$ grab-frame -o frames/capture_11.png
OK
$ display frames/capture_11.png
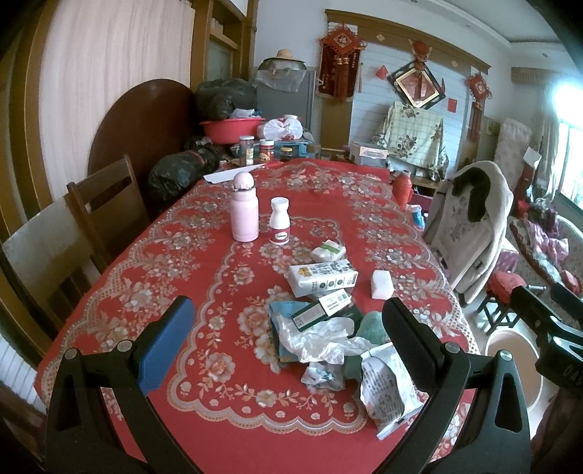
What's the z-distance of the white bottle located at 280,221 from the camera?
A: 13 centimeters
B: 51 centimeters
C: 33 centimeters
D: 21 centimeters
B
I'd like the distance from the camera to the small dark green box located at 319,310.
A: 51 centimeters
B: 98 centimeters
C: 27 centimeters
C
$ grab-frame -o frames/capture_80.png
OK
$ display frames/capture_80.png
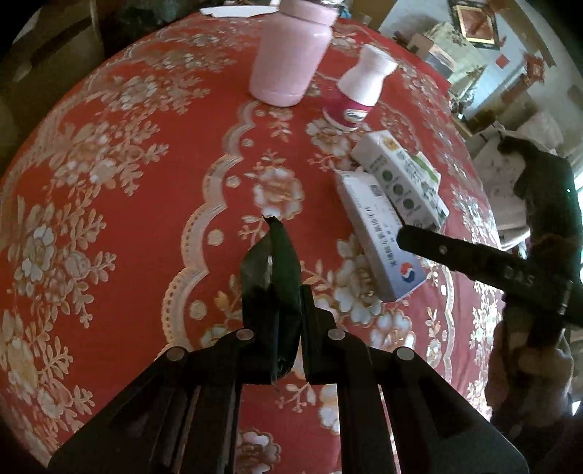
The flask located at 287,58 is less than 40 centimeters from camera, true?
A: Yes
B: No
A
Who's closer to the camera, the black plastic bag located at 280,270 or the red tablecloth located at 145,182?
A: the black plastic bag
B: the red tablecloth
A
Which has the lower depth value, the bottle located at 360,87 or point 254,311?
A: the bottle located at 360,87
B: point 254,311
B
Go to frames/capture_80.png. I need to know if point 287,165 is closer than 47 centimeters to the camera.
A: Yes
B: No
A
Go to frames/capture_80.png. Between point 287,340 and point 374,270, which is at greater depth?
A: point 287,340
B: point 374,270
B
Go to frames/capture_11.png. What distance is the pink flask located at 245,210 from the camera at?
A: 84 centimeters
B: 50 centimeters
B
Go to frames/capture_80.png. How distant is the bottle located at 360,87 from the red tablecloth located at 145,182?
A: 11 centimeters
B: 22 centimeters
B
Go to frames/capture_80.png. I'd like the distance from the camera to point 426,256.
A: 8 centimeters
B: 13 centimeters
B
